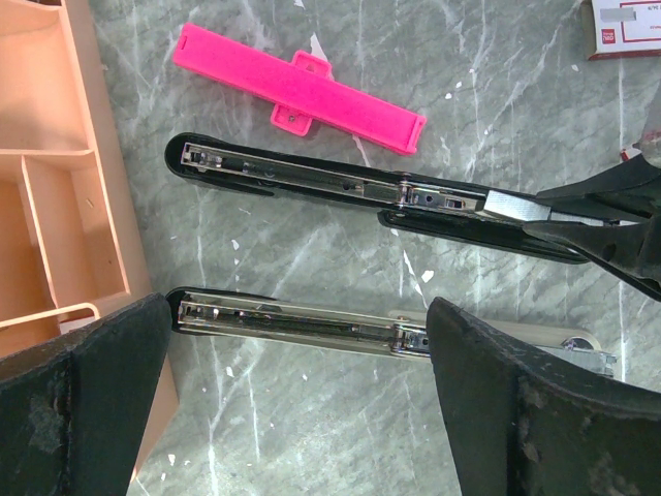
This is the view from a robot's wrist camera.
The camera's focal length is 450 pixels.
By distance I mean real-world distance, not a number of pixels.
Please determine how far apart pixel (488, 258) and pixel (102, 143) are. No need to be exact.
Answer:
25 cm.
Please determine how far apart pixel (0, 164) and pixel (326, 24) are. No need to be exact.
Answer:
21 cm.
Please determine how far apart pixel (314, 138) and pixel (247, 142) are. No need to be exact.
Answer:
4 cm.
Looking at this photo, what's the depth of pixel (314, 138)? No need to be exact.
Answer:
29 cm.
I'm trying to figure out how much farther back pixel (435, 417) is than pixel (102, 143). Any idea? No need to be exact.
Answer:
5 cm.
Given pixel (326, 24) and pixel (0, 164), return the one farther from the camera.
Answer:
Pixel (326, 24).
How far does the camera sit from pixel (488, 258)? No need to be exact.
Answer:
31 cm.
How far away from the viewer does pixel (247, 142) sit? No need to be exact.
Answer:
29 cm.
